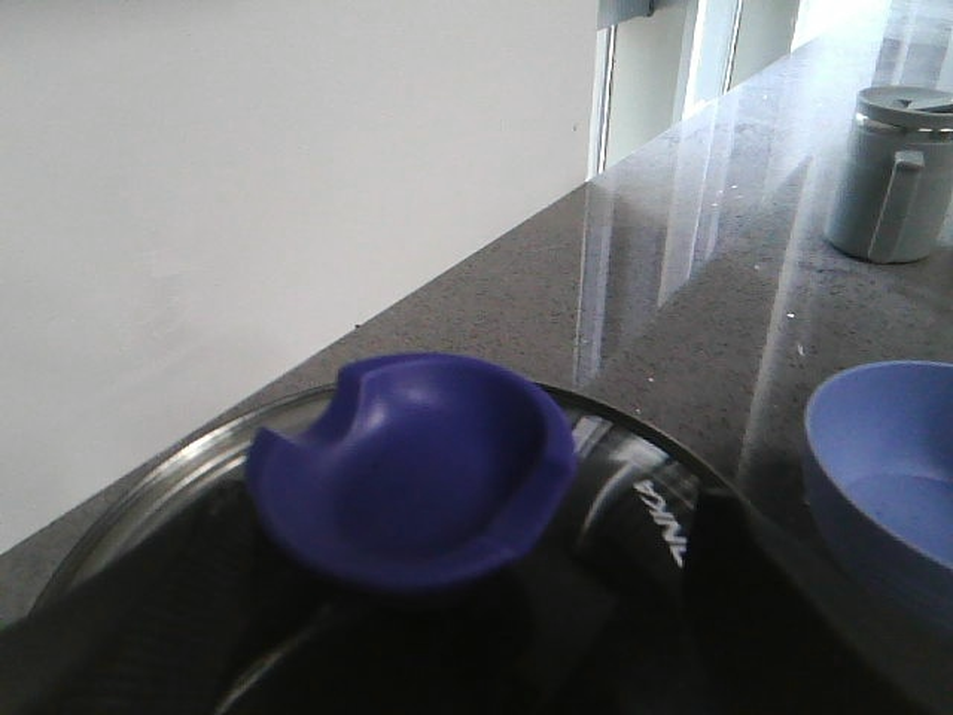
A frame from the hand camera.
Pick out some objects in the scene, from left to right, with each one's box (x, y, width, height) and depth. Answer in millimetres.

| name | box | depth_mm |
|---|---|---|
| blue bowl | [246, 353, 330, 241] | 140 |
| blue bowl | [804, 360, 149, 270] | 387 |

